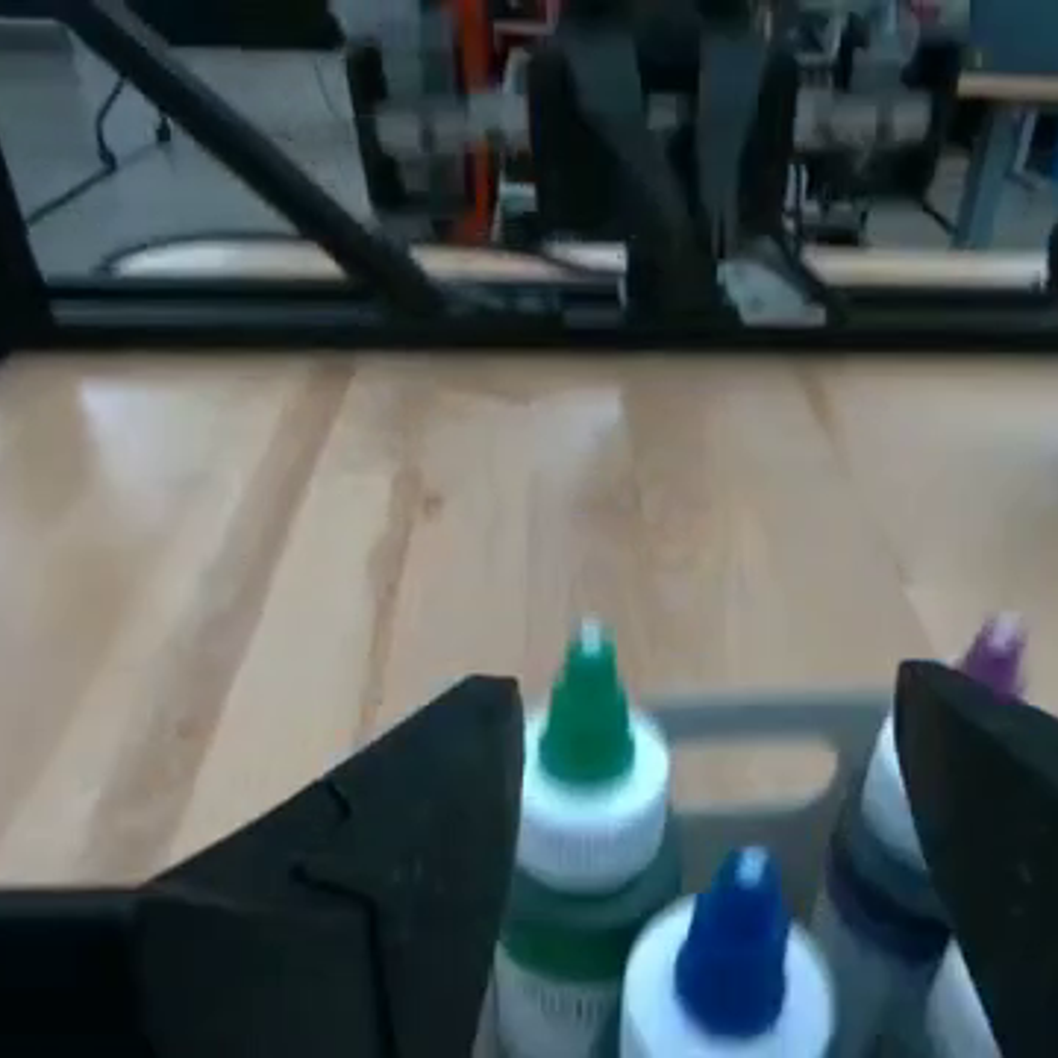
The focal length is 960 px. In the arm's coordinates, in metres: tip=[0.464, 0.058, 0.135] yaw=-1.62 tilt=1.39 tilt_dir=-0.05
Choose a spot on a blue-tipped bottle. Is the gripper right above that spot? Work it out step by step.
Blue-tipped bottle: at (724, 971)
Going straight down, the gripper lands at: (698, 917)
Gap right in the picture ≈ 0.002 m
Gap up in the picture ≈ -0.012 m
Picture right, in the arm's axes = (cos(yaw), sin(yaw)) = (cos(-1.62), sin(-1.62)) = (-0.049, -0.999)
Picture up, in the arm's axes = (-sin(yaw), cos(yaw)) = (0.999, -0.049)
Move = gap right × picture right + gap up × picture up = 0.002 × (-0.049, -0.999) + (-0.012) × (0.999, -0.049) = (-0.012, -0.001) m
Target = tip + move = (0.464, 0.058) + (-0.012, -0.001) = (0.452, 0.057) m
Distance to move = √((-0.012)² + (-0.001)²) = 0.012 m
Lined up (within 0.02 m)? 0.012 < 0.02, so yes
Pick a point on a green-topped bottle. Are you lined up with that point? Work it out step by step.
Green-topped bottle: at (595, 862)
Going straight down, the gripper lands at: (698, 917)
Gap right in the picture ≈ -0.015 m
Gap up in the picture ≈ 0.015 m
Picture right, in the arm's axes = (cos(yaw), sin(yaw)) = (cos(-1.62), sin(-1.62)) = (-0.049, -0.999)
Picture up, in the arm's axes = (-sin(yaw), cos(yaw)) = (0.999, -0.049)
Move = gap right × picture right + gap up × picture up = -0.015 × (-0.049, -0.999) + 0.015 × (0.999, -0.049) = (0.016, 0.014) m
Target = tip + move = (0.464, 0.058) + (0.016, 0.014) = (0.480, 0.072) m
Distance to move = √(0.016² + 0.014²) = 0.021 m
Lined up (within 0.02 m)? 0.021 ≥ 0.02, so no
